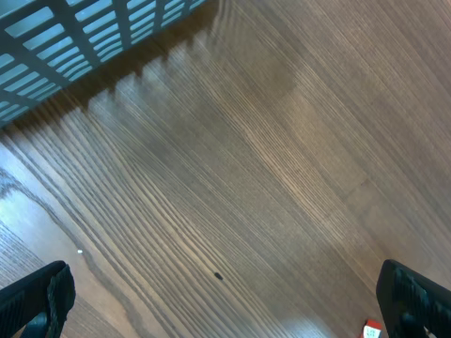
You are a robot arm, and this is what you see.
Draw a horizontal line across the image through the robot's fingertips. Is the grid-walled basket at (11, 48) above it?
Yes.

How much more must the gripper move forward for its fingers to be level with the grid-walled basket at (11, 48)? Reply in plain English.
Roughly 122 mm ahead of the tips.

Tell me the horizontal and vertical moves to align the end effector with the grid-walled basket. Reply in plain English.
Slide 127 mm to the left and 58 mm up.

